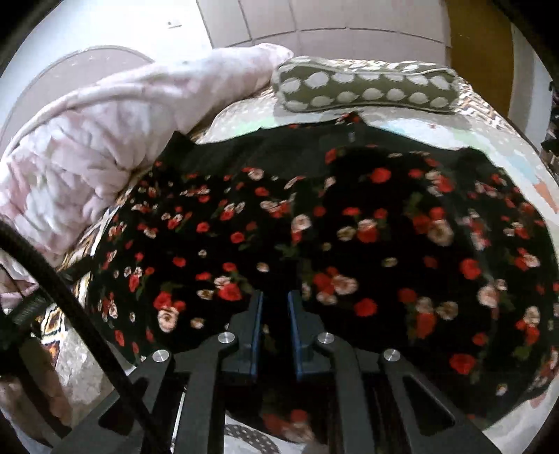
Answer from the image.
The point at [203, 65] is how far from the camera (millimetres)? Approx. 369 mm
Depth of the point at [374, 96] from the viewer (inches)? Approx. 12.3 in
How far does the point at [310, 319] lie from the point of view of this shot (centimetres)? Approx. 8.7 cm
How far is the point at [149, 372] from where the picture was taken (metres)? Approx. 0.051 m
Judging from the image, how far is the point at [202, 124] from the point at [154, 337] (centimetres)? Approx. 52.0 cm
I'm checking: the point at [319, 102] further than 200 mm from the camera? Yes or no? Yes
